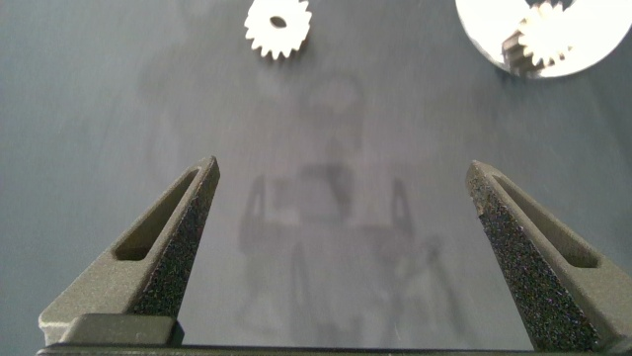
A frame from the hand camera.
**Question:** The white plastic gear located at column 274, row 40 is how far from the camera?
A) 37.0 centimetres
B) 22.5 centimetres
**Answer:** B) 22.5 centimetres

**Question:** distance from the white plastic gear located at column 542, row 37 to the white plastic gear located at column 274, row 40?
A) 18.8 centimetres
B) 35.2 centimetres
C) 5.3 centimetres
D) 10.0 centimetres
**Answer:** A) 18.8 centimetres

